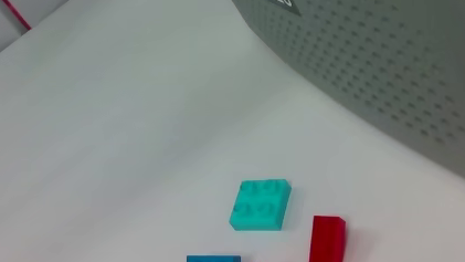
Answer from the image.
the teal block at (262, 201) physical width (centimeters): 3.2
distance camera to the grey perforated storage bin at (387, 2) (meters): 0.274
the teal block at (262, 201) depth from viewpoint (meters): 0.402
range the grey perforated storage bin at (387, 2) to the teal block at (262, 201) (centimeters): 17.2
